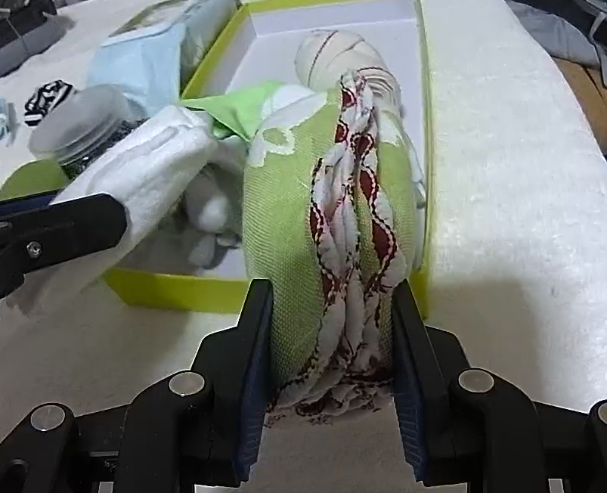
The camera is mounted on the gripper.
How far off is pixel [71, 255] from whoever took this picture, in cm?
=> 13.3 cm
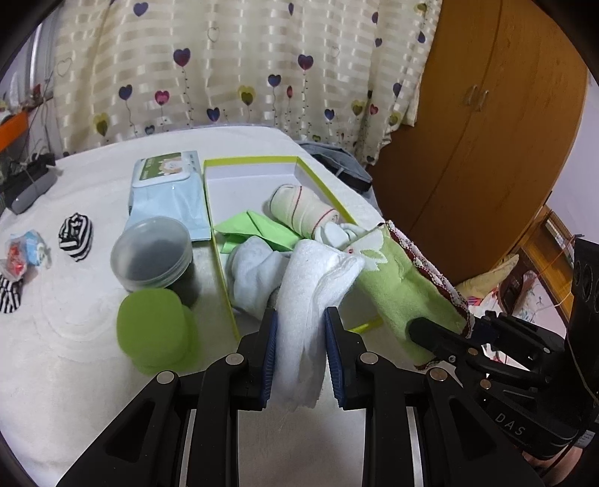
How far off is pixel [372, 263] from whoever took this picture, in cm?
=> 15.9 cm
